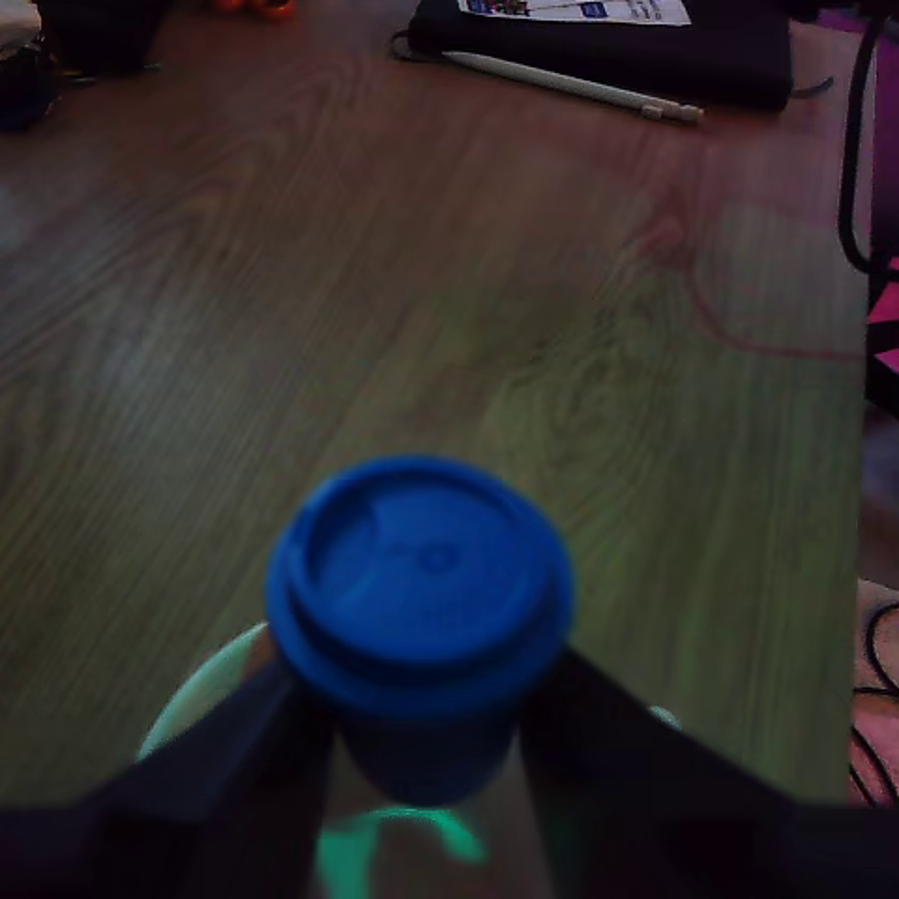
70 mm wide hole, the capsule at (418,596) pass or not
yes
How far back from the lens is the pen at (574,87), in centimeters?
roughly 45.9 cm
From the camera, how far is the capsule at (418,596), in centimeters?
roughly 9.3 cm
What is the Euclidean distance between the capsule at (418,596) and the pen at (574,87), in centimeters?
roughly 43.6 cm
